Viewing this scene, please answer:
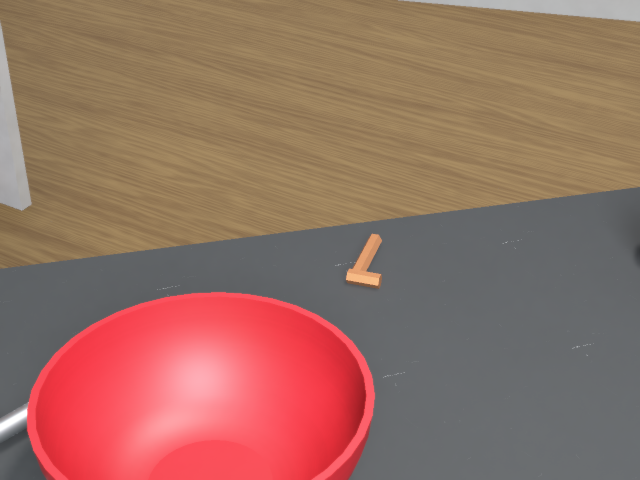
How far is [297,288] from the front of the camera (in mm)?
562

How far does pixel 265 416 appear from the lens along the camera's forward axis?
472 millimetres

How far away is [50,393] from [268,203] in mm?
2551

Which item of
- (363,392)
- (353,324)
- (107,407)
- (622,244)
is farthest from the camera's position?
(622,244)

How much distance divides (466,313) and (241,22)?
3.560 metres

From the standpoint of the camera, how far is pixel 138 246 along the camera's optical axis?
9.230ft

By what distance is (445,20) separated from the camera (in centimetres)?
399.8

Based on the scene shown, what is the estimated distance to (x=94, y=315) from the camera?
0.545m

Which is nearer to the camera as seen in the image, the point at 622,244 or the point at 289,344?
the point at 289,344

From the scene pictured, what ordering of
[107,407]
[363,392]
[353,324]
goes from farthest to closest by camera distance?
[353,324], [107,407], [363,392]

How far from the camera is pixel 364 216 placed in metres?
2.921

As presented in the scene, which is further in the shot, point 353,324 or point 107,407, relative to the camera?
point 353,324

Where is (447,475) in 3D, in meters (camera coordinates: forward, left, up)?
(0.455, -0.051, -0.093)

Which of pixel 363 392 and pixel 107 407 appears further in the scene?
pixel 107 407

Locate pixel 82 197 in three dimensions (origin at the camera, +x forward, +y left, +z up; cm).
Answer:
(301.2, 62.4, 11.2)

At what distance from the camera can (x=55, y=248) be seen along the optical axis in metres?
2.809

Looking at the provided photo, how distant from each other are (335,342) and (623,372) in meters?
0.141

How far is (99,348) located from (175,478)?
60 millimetres

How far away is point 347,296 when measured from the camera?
0.557 metres

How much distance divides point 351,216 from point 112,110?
3.049 feet

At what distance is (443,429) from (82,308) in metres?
0.186

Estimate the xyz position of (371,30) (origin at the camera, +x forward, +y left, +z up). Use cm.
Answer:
(392.9, -17.6, 71.8)

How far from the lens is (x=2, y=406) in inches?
19.35
